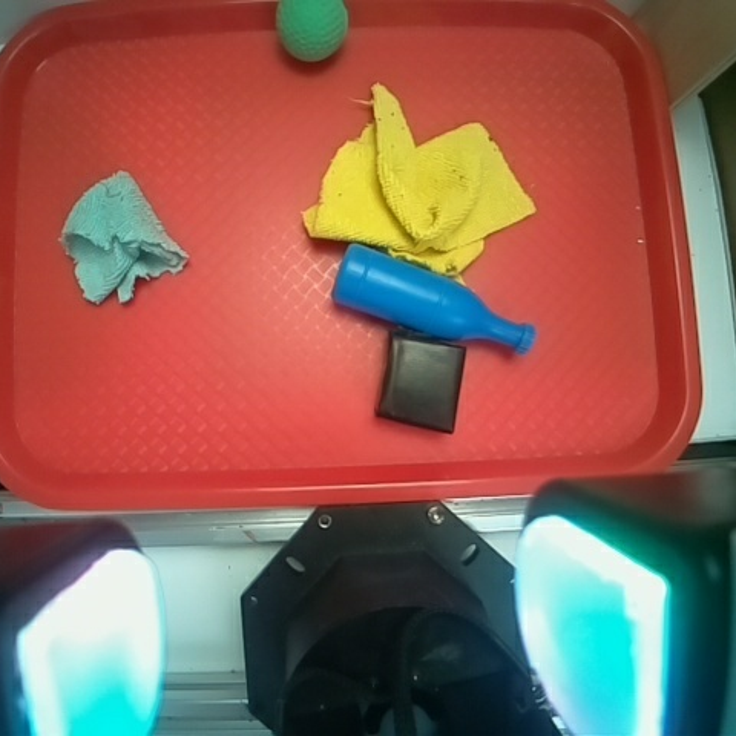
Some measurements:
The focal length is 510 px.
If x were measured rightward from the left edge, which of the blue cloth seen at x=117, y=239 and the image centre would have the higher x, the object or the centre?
the centre
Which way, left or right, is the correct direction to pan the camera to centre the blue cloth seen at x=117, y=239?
left
